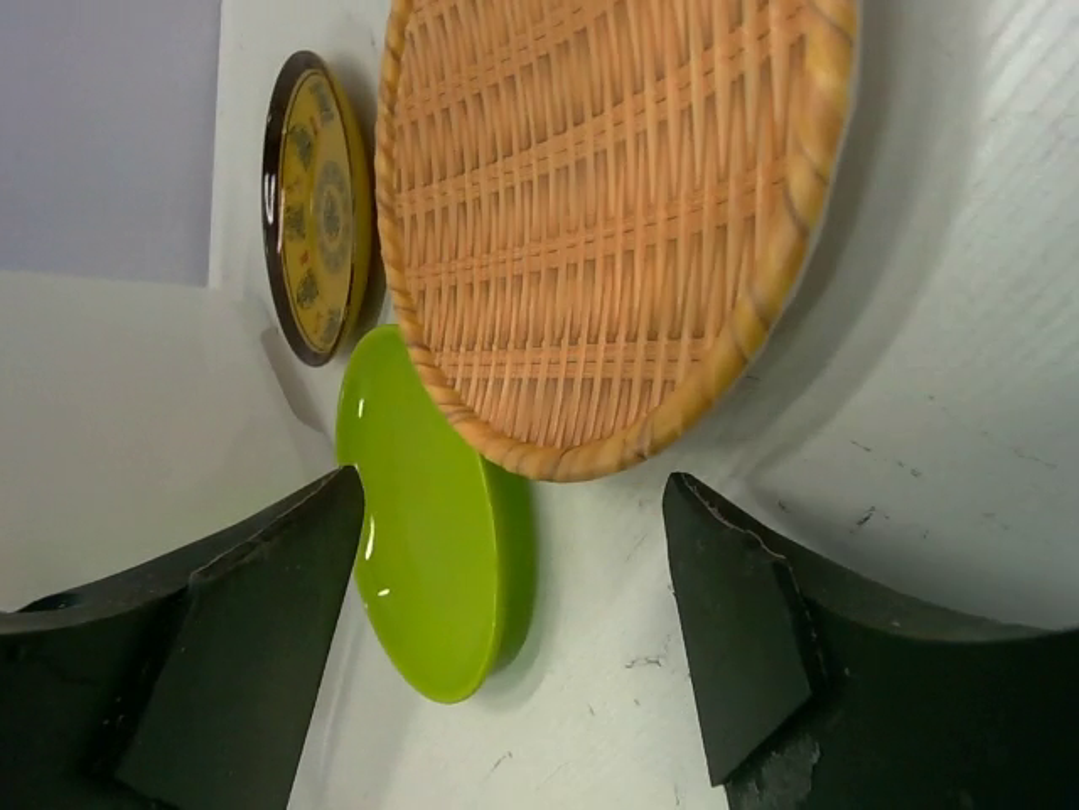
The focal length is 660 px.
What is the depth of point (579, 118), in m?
0.165
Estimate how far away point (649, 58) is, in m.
0.145
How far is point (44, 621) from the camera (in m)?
0.063
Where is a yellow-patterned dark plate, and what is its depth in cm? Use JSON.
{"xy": [316, 186], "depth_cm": 34.8}
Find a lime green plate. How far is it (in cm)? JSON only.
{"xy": [444, 564], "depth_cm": 26.9}
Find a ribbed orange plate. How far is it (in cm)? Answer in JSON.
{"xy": [604, 169], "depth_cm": 15.9}
